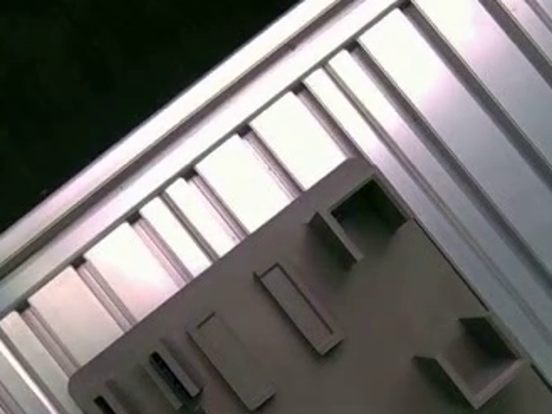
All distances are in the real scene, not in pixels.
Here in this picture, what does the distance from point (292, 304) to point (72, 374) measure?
0.412ft

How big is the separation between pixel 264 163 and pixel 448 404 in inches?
6.66

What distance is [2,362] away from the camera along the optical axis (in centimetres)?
35.4

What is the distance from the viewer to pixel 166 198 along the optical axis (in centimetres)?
37.6

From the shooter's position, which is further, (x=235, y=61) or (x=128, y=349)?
(x=235, y=61)

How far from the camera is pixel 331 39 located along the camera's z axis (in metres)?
0.40

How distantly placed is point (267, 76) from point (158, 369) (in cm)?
17.7

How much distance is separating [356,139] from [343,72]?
0.04 m

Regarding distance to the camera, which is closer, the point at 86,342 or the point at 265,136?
the point at 86,342

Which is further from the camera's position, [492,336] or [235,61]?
[235,61]

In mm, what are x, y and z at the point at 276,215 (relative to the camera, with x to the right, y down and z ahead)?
(0, 5, 370)

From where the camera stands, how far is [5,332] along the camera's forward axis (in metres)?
0.36

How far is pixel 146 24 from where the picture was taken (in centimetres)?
123.9

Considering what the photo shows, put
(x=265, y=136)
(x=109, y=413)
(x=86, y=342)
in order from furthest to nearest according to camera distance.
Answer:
(x=265, y=136)
(x=86, y=342)
(x=109, y=413)

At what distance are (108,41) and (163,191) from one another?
933mm

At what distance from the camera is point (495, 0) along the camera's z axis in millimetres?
407

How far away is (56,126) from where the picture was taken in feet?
3.93

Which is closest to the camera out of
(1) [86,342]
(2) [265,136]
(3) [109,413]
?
(3) [109,413]

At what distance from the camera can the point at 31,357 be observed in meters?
0.36

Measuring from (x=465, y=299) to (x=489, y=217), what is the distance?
51 millimetres

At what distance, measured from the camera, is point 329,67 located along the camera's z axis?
395 millimetres

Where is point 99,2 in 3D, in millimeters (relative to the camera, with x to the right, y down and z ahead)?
(-321, -368, 1244)

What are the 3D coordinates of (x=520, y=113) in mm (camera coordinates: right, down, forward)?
(140, -53, 396)
